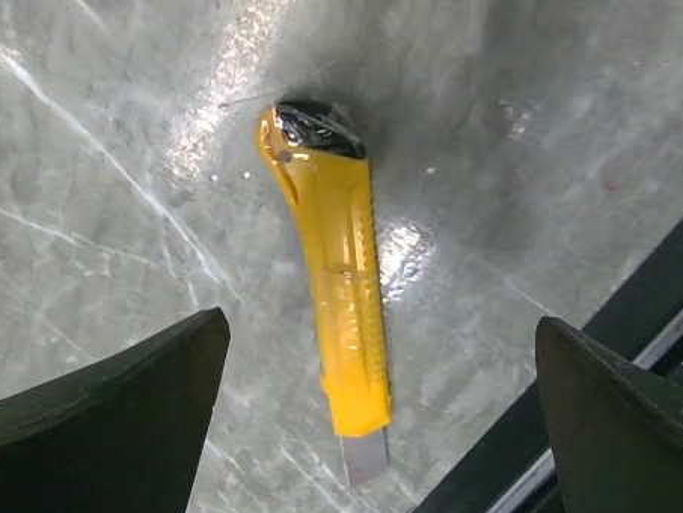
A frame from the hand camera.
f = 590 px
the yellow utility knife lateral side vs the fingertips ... left
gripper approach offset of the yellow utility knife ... 0.051 meters
